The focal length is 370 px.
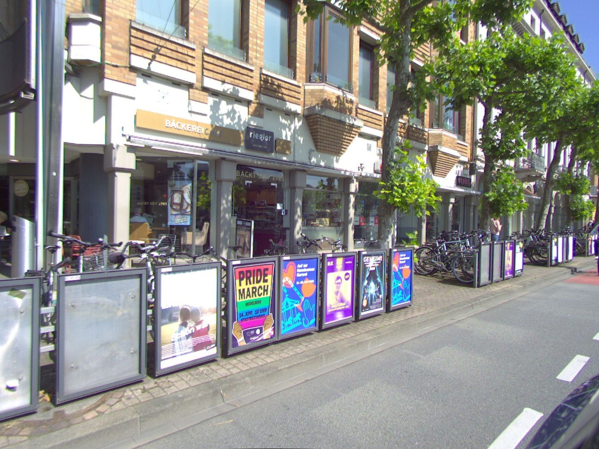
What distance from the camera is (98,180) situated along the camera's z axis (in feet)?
26.8

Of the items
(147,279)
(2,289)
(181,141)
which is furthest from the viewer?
(181,141)

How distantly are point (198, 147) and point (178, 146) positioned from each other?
1.70 feet

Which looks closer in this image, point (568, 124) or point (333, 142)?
point (333, 142)

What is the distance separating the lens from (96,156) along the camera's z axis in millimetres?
8162

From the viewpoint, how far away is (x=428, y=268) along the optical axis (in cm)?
933

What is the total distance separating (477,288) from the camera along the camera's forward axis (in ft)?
26.9

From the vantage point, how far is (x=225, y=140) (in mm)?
8846

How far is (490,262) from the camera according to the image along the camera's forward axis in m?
8.69

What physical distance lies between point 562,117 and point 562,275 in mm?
6933

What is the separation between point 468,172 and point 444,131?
3.89 m

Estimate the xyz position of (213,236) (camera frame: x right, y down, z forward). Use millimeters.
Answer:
(-2158, 294, 9171)

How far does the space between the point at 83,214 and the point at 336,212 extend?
769 cm

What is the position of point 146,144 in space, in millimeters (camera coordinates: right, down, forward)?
(-3099, -1563, 7315)

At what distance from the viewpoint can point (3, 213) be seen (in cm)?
959

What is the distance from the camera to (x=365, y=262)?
535 cm

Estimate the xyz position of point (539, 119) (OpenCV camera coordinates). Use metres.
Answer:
(7.82, -3.31, 12.70)

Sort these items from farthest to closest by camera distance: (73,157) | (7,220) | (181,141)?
(7,220) > (73,157) > (181,141)

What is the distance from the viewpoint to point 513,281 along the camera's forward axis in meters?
9.27

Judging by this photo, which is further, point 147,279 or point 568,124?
point 568,124

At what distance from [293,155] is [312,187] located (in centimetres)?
130

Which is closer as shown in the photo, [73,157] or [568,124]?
[73,157]

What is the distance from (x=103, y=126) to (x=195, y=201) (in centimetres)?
246
